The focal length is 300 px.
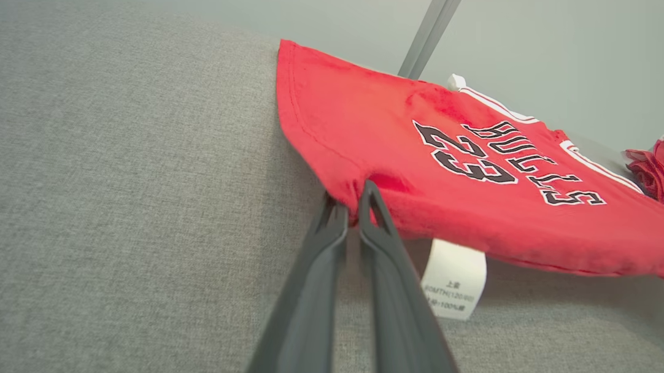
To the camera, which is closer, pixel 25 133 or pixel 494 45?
pixel 25 133

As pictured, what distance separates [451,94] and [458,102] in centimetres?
1.3

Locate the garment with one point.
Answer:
(468, 165)

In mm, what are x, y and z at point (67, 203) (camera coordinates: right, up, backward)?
(-132, -9, -148)

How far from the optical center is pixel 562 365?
179 millimetres

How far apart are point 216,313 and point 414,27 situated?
702 mm

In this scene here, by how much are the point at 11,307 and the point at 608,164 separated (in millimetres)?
640

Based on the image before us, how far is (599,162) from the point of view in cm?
43.0

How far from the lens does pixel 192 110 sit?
0.22 metres

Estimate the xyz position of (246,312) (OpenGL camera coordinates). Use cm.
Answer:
(-4.0, -5.9, -14.4)

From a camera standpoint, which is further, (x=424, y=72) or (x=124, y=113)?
(x=424, y=72)

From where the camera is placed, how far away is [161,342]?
0.13 m

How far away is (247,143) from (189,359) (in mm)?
133

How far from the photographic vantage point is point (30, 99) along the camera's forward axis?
18.3cm

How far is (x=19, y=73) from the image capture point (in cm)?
19.5

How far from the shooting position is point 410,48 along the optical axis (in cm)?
68.6

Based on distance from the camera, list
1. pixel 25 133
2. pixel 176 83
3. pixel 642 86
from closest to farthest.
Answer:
pixel 25 133 < pixel 176 83 < pixel 642 86

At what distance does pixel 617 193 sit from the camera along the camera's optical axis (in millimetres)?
290
